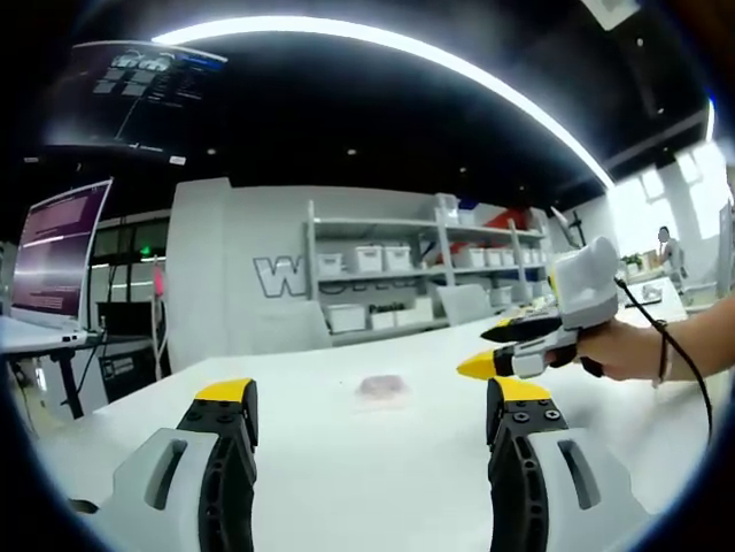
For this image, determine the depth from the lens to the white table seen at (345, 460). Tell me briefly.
About 0.19 meters from the camera.
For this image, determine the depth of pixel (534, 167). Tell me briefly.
About 3.15 meters from the camera.
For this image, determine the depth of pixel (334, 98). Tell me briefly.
About 1.88 meters from the camera.
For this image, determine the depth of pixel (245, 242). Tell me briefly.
About 2.60 meters from the camera.
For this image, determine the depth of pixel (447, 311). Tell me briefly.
About 1.37 meters from the camera.
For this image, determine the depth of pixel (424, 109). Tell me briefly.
About 2.14 meters from the camera.
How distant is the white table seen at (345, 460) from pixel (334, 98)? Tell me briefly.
Just about 2.56 meters.
